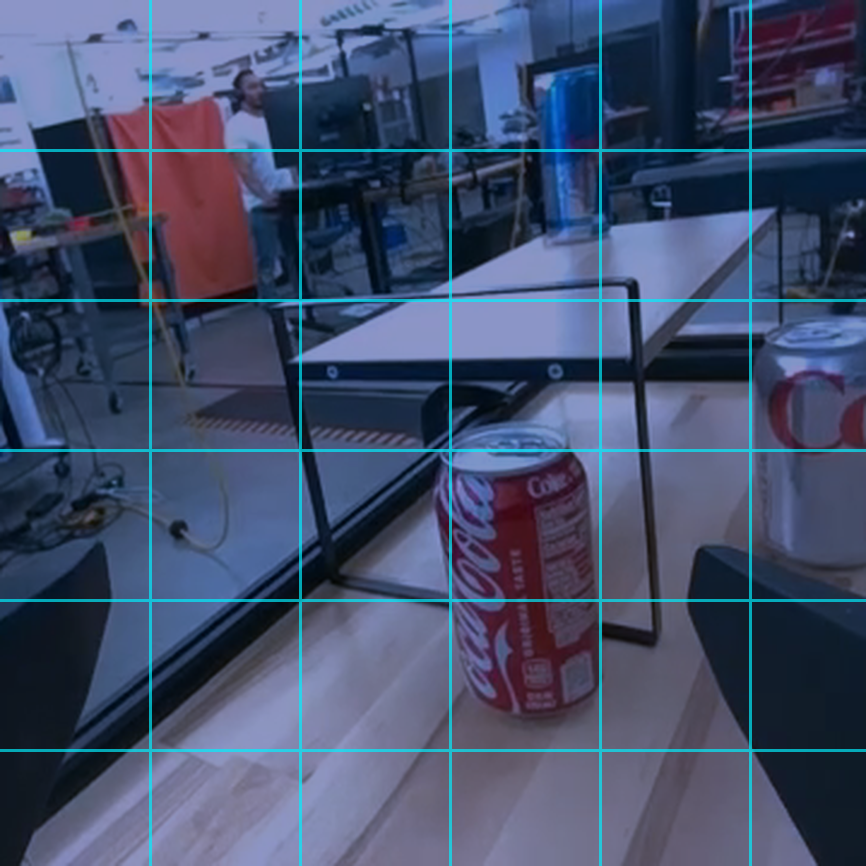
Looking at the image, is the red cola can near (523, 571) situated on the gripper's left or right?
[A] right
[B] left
A
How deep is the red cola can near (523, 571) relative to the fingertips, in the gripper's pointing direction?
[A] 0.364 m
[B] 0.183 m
B
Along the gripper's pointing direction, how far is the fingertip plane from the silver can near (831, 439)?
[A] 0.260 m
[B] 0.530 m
A
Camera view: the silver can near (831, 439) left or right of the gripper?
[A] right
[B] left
A
